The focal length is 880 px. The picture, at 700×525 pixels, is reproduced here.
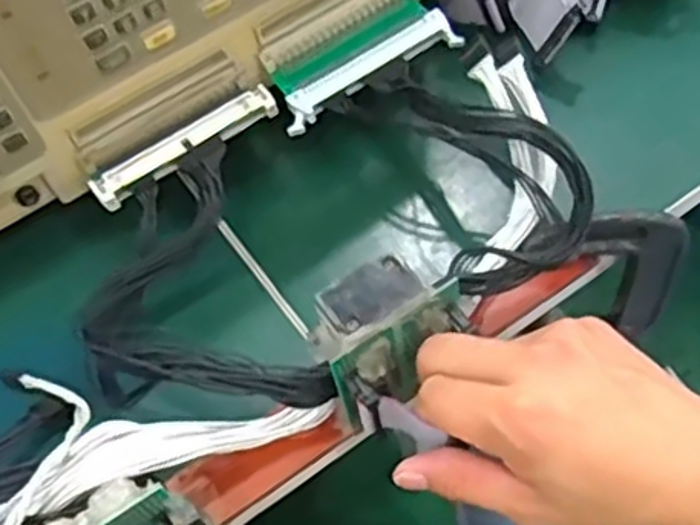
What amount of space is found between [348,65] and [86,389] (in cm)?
21.7

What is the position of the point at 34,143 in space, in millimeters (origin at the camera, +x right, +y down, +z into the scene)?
(-147, -55, 441)

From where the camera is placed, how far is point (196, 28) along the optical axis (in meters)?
0.452

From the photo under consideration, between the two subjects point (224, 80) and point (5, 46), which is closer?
point (5, 46)

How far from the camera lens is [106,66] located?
0.436 meters

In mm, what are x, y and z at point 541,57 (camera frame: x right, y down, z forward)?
(114, -120, 514)

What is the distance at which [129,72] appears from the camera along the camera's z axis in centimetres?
44.8

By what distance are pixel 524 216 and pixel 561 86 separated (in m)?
0.107

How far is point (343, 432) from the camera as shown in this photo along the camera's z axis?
1.352 feet

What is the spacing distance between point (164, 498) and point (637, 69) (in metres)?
0.362

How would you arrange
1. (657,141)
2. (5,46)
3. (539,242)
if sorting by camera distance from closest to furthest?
(5,46), (539,242), (657,141)

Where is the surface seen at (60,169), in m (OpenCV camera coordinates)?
(-0.141, -0.045, 0.461)

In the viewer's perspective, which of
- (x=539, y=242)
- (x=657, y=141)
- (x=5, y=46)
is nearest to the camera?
(x=5, y=46)

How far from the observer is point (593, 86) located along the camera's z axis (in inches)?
20.15

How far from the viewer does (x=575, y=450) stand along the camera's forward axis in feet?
1.034

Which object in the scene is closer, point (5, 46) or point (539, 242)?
point (5, 46)

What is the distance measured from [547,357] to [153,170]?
229 millimetres

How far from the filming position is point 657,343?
3.860 ft

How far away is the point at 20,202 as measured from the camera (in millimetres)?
469

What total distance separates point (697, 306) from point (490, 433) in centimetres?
100.4

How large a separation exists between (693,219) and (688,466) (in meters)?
1.008

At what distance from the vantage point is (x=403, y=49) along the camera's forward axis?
19.24 inches

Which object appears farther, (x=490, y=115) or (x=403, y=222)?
(x=403, y=222)
